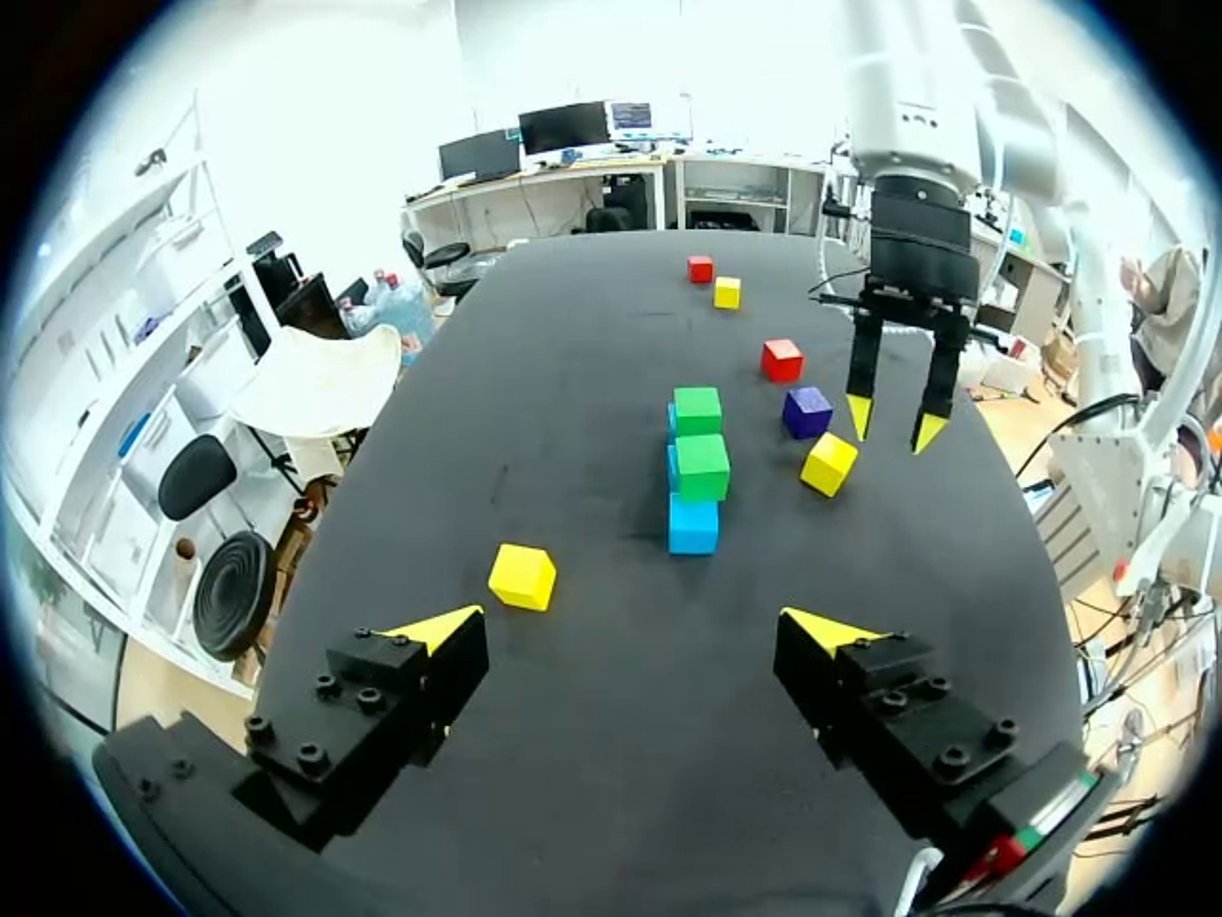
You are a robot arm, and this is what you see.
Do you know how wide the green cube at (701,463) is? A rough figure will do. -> 3 cm
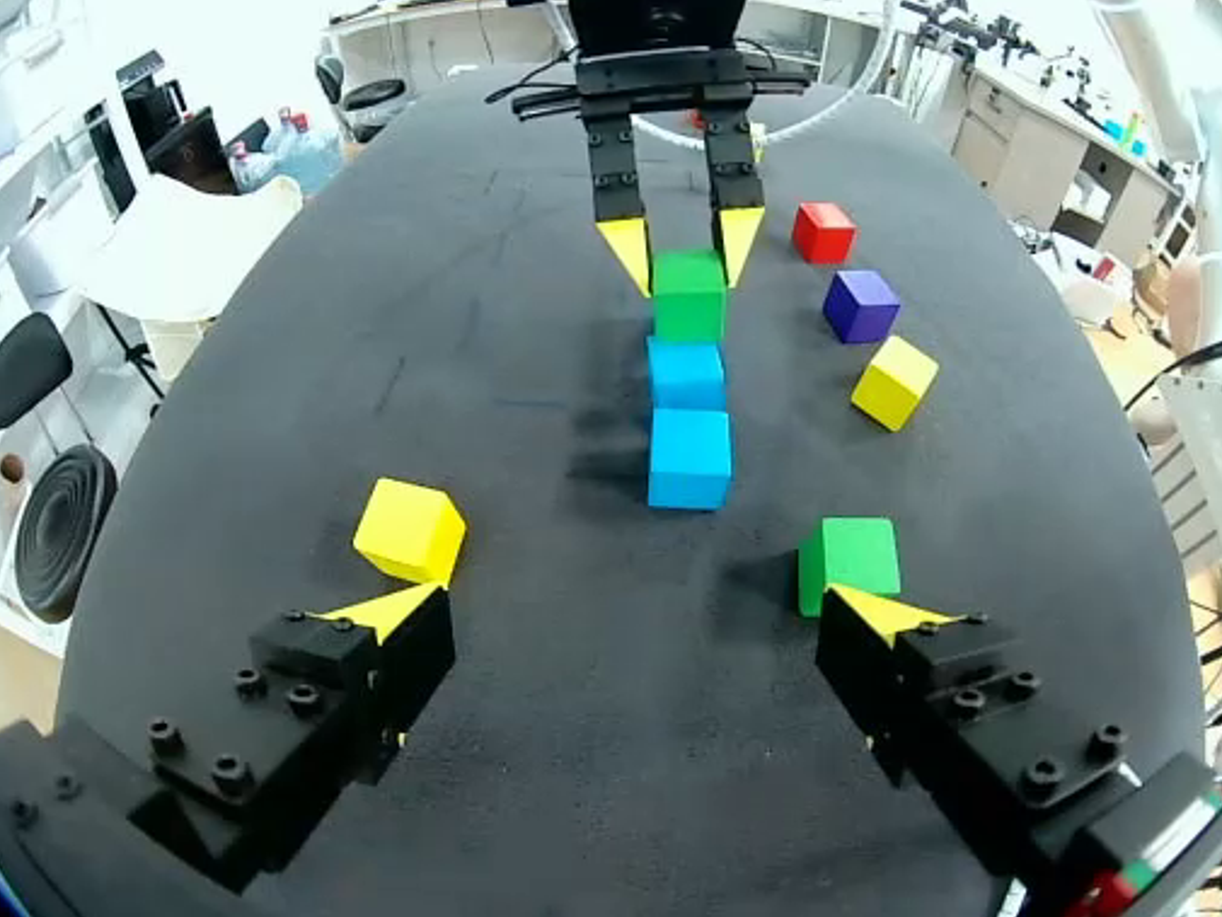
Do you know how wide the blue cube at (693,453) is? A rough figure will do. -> 3 cm
